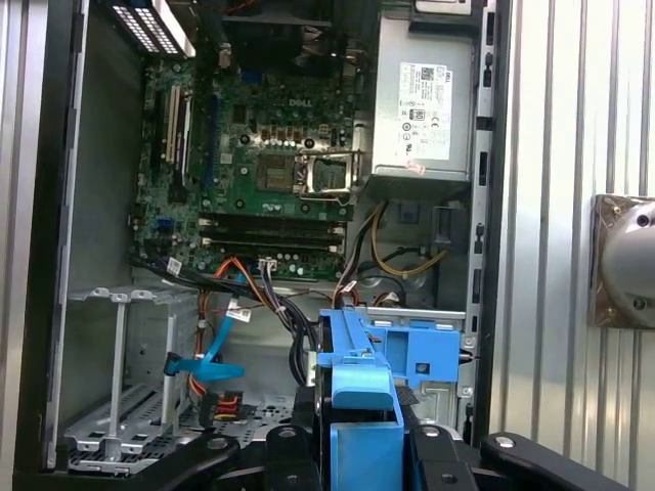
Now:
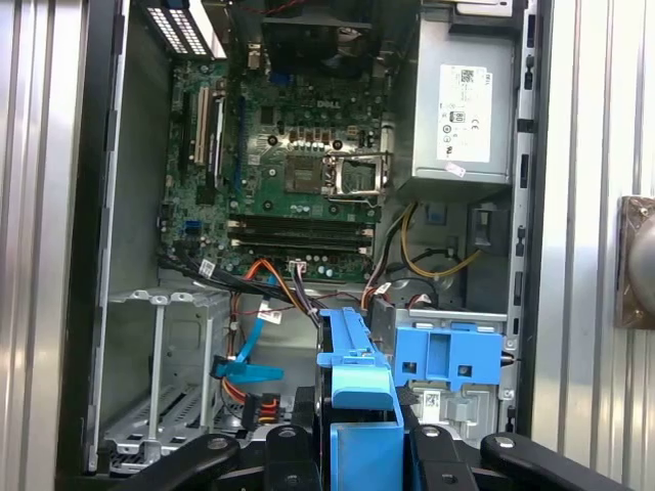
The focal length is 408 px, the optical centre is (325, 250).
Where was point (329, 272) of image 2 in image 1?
[300, 271]
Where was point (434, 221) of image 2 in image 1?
[407, 220]
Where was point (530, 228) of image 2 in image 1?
[488, 225]
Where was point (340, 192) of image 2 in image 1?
[311, 191]
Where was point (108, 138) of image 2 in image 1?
[68, 136]
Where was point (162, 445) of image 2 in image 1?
[122, 442]
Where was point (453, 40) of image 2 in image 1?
[413, 38]
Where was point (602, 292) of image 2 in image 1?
[575, 290]
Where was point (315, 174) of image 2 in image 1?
[287, 172]
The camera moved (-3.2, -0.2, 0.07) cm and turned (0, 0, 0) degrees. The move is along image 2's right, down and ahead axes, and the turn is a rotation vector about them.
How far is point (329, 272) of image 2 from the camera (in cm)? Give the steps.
In image 1: (300, 271)
Lens distortion: small
Without the rotation = (300, 271) rotated by (0, 0, 0) degrees = (300, 271)
Parallax in x = 300 - 329 = -29 px
Pixels from centre = 300 - 325 = -25 px
Depth = (focal length × move right - pixels from centre × move ahead) / parallax = (408 × (-3.2) - (-25) × 0.07) / (-29) = (-1305.6 - (-1.75)) / (-29) = -1303.85 / (-29) = 45.0 cm
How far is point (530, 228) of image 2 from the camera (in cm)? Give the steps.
In image 1: (488, 225)
Lens distortion: small
Without the rotation = (488, 225) rotated by (0, 0, 0) degrees = (488, 225)
Parallax in x = 488 - 530 = -42 px
Pixels from centre = 488 - 325 = 163 px
Depth = (focal length × move right - pixels from centre × move ahead) / parallax = (408 × (-3.2) - 163 × 0.07) / (-42) = (-1305.6 - 11.41) / (-42) = -1317.01 / (-42) = 31.4 cm
